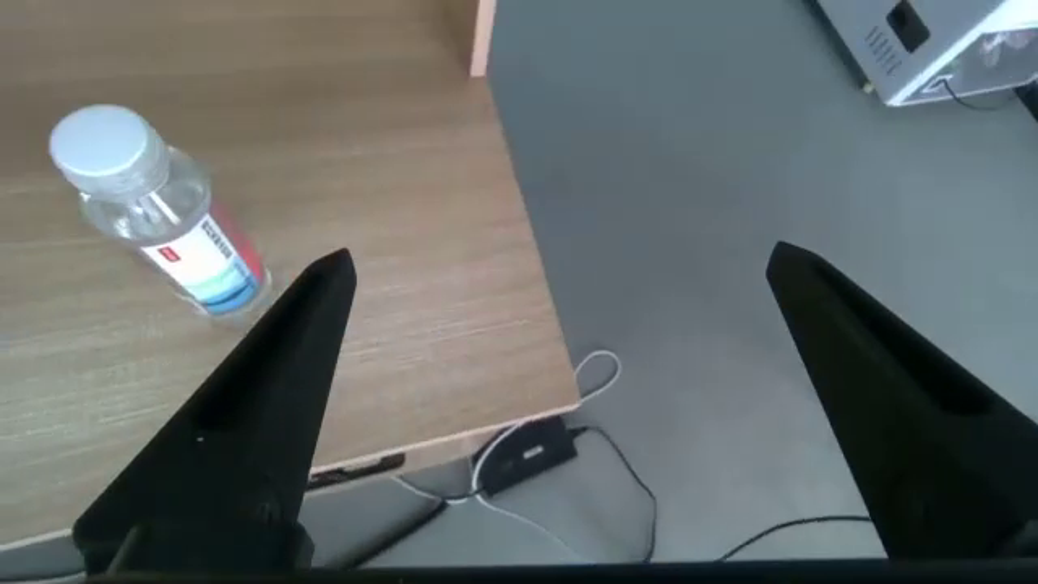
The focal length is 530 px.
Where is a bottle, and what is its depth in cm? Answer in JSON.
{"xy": [146, 193], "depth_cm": 24.4}
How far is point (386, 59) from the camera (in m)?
0.496
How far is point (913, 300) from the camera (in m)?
1.398
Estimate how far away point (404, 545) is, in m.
1.005
